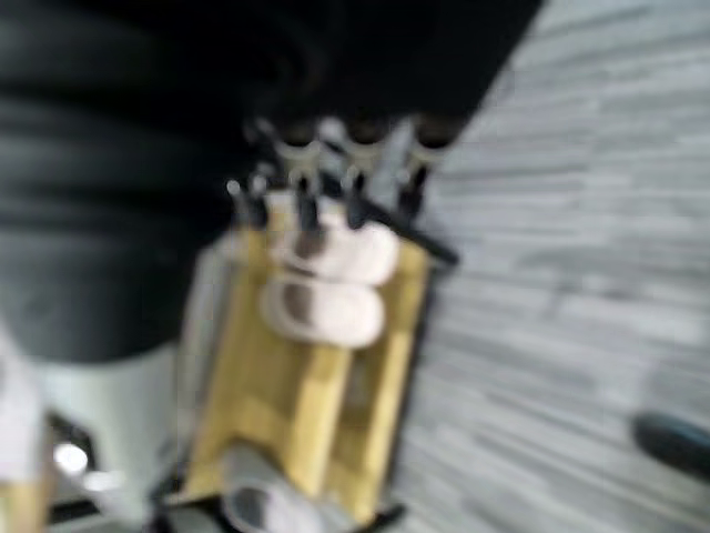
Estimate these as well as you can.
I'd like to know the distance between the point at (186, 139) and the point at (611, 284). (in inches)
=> It comes to 29.0 inches.
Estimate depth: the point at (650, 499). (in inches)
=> 21.4 inches or so.
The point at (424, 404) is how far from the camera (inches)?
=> About 31.8 inches from the camera.
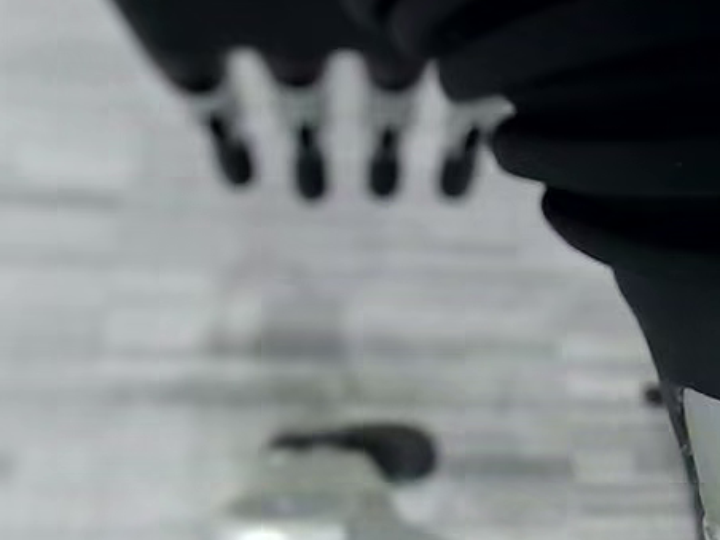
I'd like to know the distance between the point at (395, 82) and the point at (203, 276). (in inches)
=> It comes to 19.4 inches.
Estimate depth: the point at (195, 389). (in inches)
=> 22.6 inches or so.
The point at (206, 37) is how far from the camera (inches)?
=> About 4.4 inches from the camera.
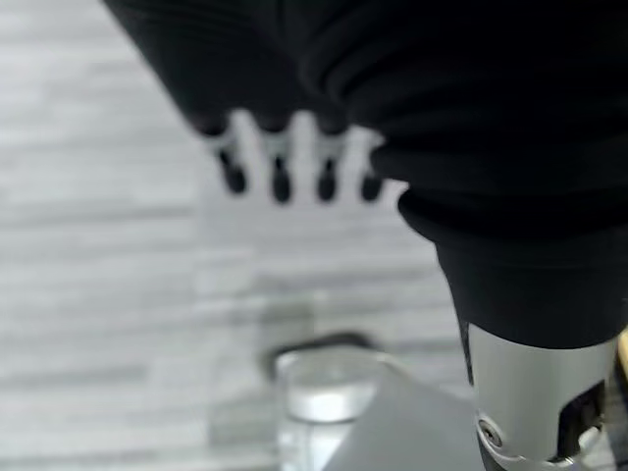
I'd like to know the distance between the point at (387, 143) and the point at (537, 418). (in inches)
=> It comes to 4.8 inches.
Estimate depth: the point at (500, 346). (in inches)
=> 4.4 inches or so.
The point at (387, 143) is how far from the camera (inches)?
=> About 5.2 inches from the camera.
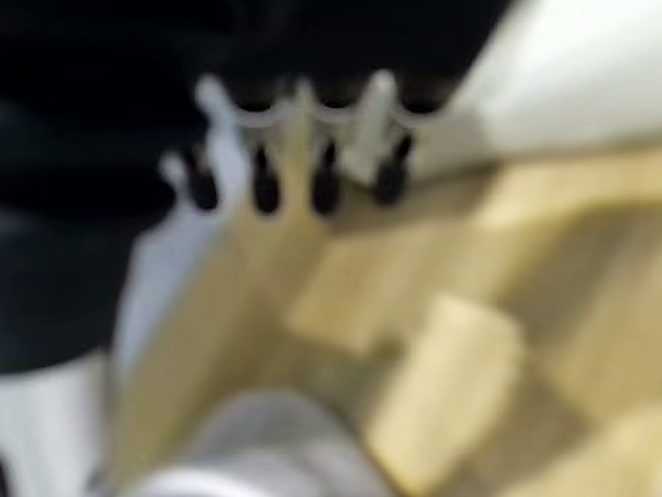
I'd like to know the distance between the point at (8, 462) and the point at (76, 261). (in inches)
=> It comes to 3.0 inches.
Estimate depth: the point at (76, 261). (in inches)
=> 2.5 inches or so.
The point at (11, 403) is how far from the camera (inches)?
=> About 3.5 inches from the camera.
